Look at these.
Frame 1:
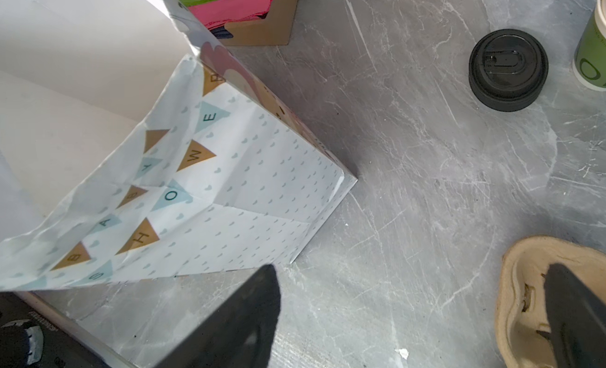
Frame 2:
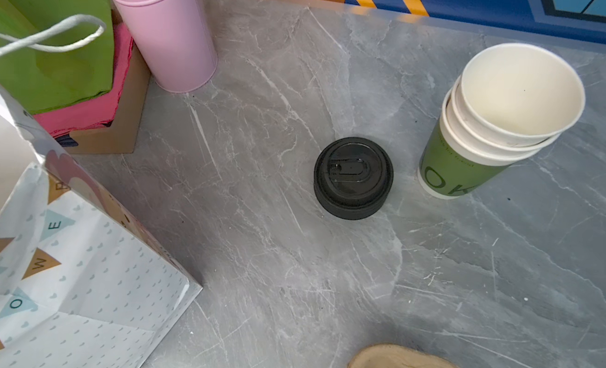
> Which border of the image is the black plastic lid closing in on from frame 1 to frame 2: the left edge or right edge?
left edge
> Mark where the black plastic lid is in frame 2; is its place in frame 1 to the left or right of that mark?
right
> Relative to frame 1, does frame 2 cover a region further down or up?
up
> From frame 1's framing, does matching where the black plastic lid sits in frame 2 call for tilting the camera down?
no
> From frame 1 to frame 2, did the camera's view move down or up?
up
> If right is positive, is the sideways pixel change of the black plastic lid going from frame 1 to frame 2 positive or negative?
negative
